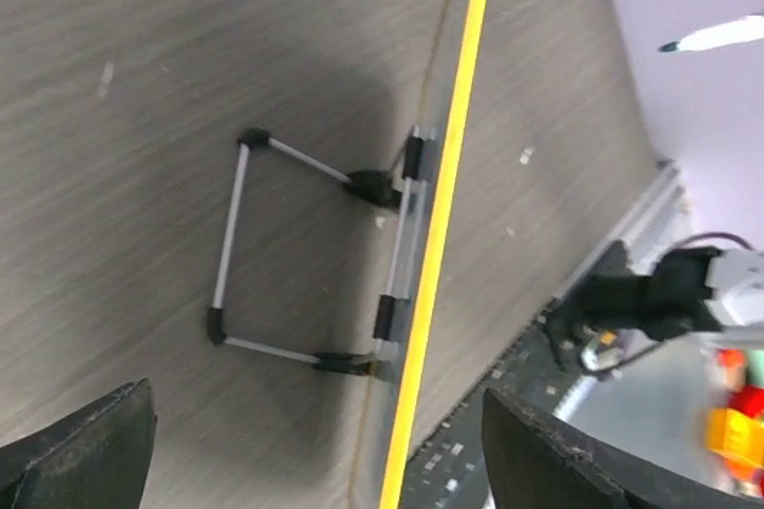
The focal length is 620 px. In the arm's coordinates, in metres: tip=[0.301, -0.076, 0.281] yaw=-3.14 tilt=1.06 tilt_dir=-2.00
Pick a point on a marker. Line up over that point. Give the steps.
Marker: pixel (757, 26)
Where the gripper would land: (49, 369)
Offset right in the image ≈ 0.197 m
Offset up in the image ≈ 0.142 m
Image right, in the arm's axes = (cos(yaw), sin(yaw)) = (cos(-3.14), sin(-3.14)) = (-1.000, -0.002)
Image up, in the arm's axes = (-sin(yaw), cos(yaw)) = (0.002, -1.000)
Move = offset right × image right + offset up × image up = 0.197 × (-1.000, -0.002) + 0.142 × (0.002, -1.000) = (-0.197, -0.142) m
New position = tip + move = (0.301, -0.076) + (-0.197, -0.142) = (0.104, -0.218) m
Distance to move = √((-0.197)² + (-0.142)²) = 0.243 m
Lined up already (within 0.02 m)? 0.243 ≥ 0.02, so no
